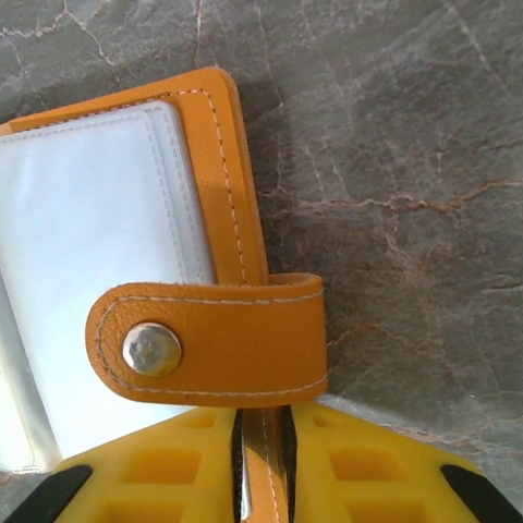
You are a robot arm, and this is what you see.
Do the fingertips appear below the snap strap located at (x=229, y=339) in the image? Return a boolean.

true

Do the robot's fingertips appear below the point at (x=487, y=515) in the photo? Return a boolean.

false

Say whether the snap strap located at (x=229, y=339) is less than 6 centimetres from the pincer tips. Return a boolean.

true

